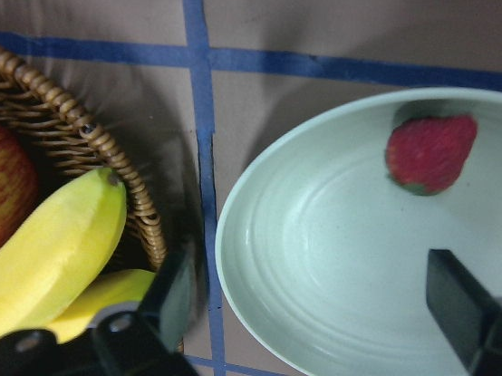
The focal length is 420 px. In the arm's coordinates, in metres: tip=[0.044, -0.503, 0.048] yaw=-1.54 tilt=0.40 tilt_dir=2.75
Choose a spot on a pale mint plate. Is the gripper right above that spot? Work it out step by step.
Pale mint plate: pixel (323, 244)
Going straight down, the gripper lands at: (319, 188)
Error right in the image ≈ 0.002 m
Error up in the image ≈ -0.036 m
Image right, in the arm's axes = (cos(yaw), sin(yaw)) = (cos(-1.54), sin(-1.54)) = (0.031, -1.000)
Image up, in the arm's axes = (-sin(yaw), cos(yaw)) = (1.000, 0.031)
Move = error right * image right + error up * image up = 0.002 * (0.031, -1.000) + (-0.036) * (1.000, 0.031) = (-0.036, -0.003) m
Goal = tip + move = (0.044, -0.503) + (-0.036, -0.003) = (0.008, -0.506) m
Distance to move = sqrt((-0.036)^2 + (-0.003)^2) = 0.036 m
Lined up (within 0.02 m)? 0.036 >= 0.02, so no
